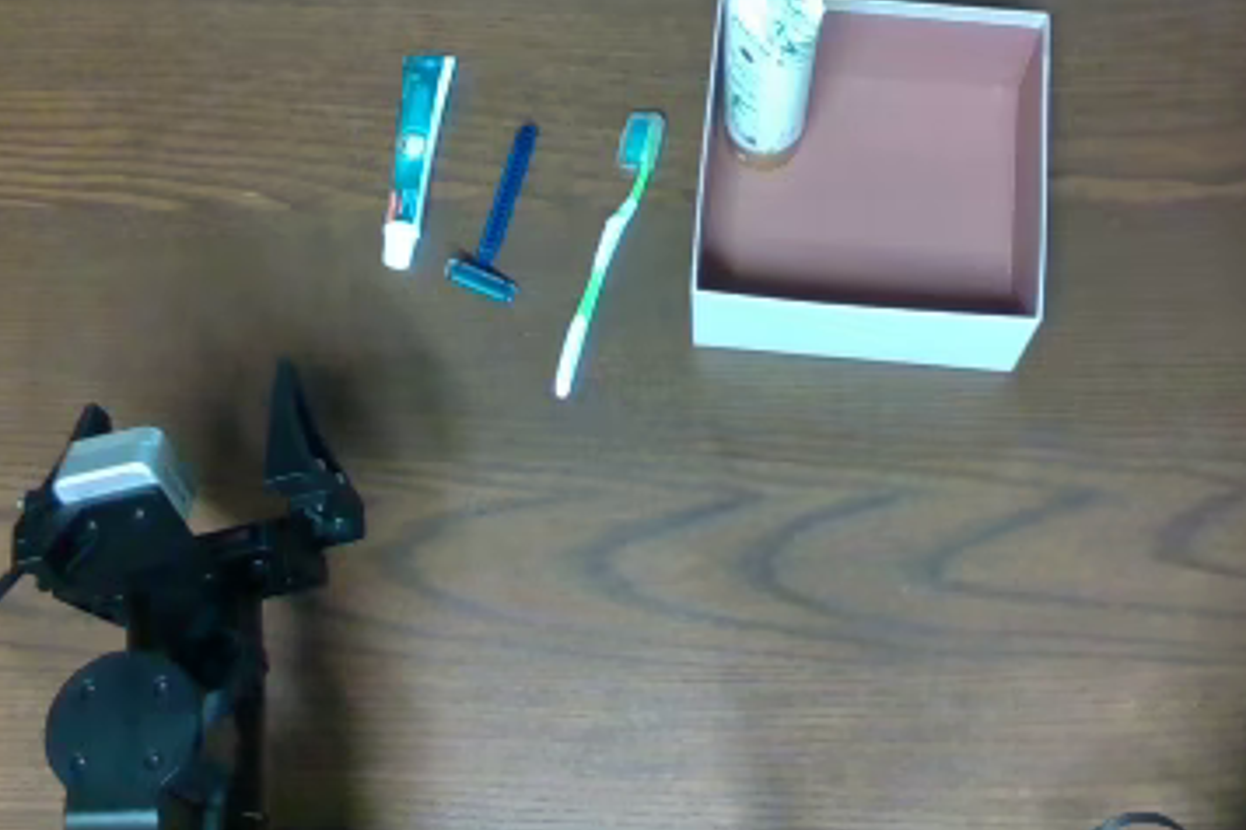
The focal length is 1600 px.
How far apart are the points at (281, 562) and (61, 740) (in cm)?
13.5
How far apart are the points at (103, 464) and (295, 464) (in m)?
0.12
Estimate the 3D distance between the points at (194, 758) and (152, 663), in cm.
3.9
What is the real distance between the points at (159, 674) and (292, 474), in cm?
11.7
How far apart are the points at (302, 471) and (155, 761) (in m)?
0.15
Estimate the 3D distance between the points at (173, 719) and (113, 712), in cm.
2.3
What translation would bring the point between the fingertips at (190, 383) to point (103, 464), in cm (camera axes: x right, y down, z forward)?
-4.1, 3.8, -0.1
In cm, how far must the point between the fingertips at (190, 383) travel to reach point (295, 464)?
9.6
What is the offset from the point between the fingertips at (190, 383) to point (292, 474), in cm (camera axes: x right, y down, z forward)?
6.4, 3.6, -6.6
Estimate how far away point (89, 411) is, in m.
0.75
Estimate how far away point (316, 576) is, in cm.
72.6
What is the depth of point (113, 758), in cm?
58.5
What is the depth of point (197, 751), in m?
0.60
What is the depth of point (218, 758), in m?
0.62
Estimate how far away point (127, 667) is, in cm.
59.9
